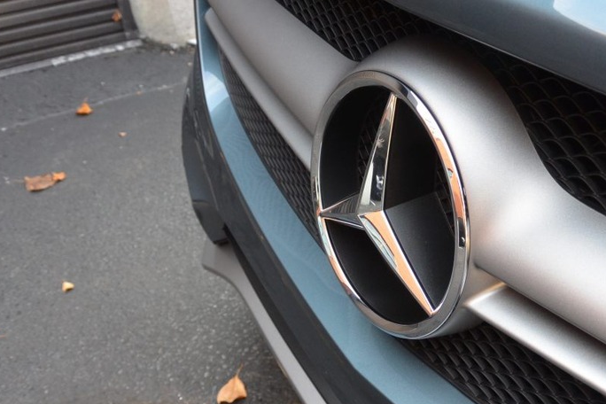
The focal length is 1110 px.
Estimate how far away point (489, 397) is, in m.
0.75
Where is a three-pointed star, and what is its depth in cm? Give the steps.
Pixel: (376, 214)
Opposite edges: (389, 98), (425, 312)
Span in pixels = √((425 - 389)² + (312 - 98)²) = 217 px
Real span ≈ 14.7 cm
Distance = focal length × real span / span in pixels = 1110 × 14.7 / 217 = 75.2 cm
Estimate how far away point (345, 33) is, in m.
0.81
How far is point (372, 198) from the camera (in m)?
0.76
